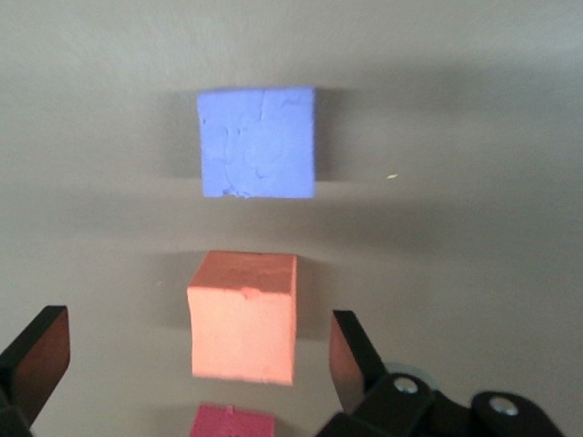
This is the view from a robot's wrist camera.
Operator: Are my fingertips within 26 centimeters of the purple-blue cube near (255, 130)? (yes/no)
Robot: Yes
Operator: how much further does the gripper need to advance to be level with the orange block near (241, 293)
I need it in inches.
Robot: Approx. 3.7 inches
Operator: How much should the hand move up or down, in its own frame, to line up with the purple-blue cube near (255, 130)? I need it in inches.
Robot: Up 2.9 inches
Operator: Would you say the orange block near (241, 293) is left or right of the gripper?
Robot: Right
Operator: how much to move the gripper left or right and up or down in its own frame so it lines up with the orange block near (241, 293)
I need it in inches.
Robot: Right 0.7 inches and down 0.8 inches
